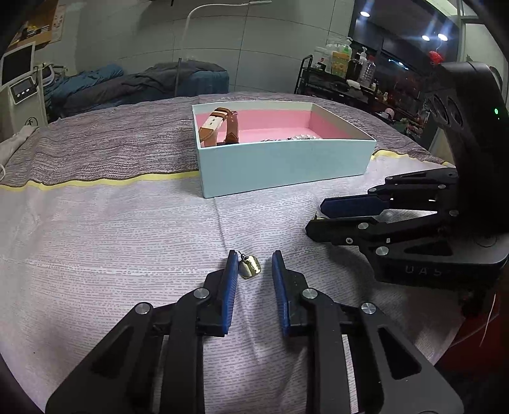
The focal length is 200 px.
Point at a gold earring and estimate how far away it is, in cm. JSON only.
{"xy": [250, 268], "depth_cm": 11.8}
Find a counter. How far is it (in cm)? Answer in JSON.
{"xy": [95, 239], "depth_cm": 11.4}
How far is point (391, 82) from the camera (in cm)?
292.0
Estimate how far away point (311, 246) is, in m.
0.137
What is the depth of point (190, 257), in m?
0.122
